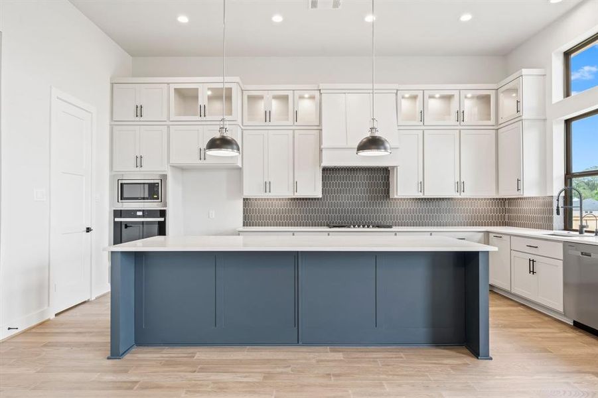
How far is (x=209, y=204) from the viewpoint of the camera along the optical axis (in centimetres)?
547

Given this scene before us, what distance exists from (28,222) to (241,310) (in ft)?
7.52

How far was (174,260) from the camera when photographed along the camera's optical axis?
3.00 m

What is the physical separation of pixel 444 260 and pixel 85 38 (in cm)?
480

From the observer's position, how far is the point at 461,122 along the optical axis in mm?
5250

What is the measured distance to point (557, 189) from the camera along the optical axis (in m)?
4.54

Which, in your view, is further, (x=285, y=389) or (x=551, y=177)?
(x=551, y=177)

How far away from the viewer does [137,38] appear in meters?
4.98

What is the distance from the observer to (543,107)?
4.65 metres

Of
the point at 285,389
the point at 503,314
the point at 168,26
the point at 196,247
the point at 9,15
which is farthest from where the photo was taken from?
the point at 168,26

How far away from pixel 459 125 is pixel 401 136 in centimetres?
86

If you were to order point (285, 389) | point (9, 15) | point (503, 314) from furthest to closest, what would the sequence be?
point (503, 314)
point (9, 15)
point (285, 389)

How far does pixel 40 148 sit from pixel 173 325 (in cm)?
232

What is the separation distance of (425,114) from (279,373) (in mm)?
4176

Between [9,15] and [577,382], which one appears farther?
[9,15]

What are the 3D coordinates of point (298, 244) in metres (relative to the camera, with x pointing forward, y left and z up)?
(2.87, 0.01, -0.36)

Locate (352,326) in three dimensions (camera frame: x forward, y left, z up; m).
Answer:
(3.00, -0.45, -1.06)

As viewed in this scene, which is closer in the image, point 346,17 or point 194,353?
point 194,353

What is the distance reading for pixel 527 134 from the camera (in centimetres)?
469

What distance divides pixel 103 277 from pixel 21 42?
2906 mm

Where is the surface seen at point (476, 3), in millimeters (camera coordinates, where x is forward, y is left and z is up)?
(4125, -2032, 2241)

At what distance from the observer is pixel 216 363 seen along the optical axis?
2.69m

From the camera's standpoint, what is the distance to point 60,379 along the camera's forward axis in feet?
8.09
